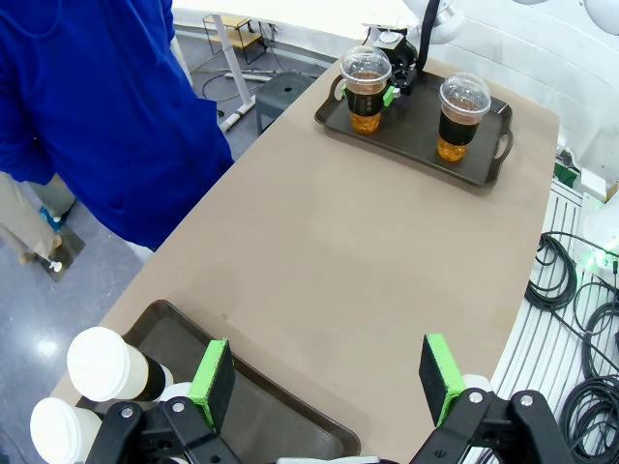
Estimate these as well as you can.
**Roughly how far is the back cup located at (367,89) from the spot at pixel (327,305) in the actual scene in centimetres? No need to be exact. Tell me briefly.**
Looks like 38 cm.

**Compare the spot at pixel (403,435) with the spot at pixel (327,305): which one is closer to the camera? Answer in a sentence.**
The spot at pixel (403,435) is closer to the camera.

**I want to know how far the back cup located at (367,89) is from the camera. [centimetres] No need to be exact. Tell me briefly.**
About 58 cm from the camera.

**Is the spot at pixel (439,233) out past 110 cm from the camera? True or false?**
False.

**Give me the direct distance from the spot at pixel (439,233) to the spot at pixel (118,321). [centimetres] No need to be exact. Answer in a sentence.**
My estimate is 58 cm.

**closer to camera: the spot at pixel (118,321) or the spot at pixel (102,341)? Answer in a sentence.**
The closer one is the spot at pixel (102,341).

